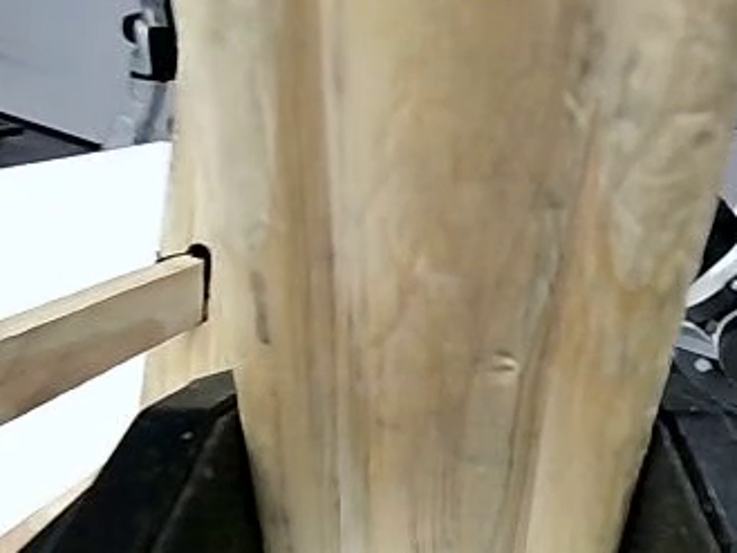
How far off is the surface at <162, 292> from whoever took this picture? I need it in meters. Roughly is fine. 0.24 m
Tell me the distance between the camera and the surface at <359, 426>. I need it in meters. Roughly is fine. 0.07 m
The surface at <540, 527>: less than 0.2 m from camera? Yes
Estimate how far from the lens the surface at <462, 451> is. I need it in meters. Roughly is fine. 0.07 m
